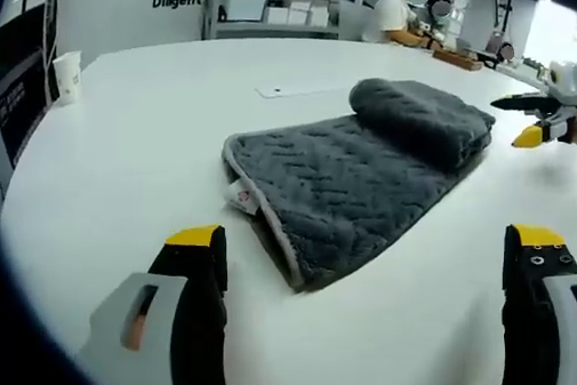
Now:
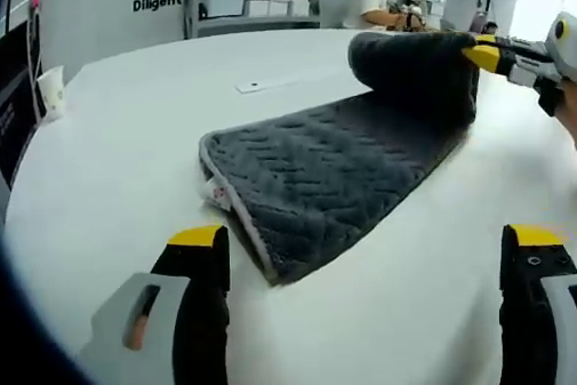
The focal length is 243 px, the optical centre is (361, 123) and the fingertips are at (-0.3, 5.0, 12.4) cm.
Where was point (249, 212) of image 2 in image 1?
[279, 218]
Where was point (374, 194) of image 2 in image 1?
[401, 207]
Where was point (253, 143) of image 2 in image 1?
[279, 148]
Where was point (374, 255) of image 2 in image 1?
[393, 265]
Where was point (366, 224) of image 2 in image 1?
[391, 235]
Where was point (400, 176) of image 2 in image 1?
[424, 190]
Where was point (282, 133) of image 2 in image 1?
[309, 140]
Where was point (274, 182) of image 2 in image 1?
[301, 189]
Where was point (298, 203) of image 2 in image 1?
[326, 212]
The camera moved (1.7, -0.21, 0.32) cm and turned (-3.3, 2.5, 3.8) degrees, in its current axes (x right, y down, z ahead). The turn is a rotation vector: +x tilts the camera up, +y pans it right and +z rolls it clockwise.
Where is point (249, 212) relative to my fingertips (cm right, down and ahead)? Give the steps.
Match in image 1: (279, 218)
Lens distortion: too large to triangulate
Depth ≈ 13.3 cm
Right of the camera ≈ -7.0 cm
Down from the camera ≈ 5.6 cm
Offset = (right, down, depth) - fingertips = (-7.0, 5.6, 13.3) - (-0.3, 5.0, 12.4) = (-6.7, 0.6, 0.9) cm
Would the fingertips close on that exact spot? no
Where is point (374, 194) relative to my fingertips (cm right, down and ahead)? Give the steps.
Match in image 1: (401, 207)
Lens distortion: too large to triangulate
Depth ≈ 18.8 cm
Right of the camera ≈ 1.0 cm
Down from the camera ≈ 5.7 cm
Offset = (right, down, depth) - fingertips = (1.0, 5.7, 18.8) - (-0.3, 5.0, 12.4) = (1.3, 0.7, 6.4) cm
Would the fingertips close on that exact spot? no
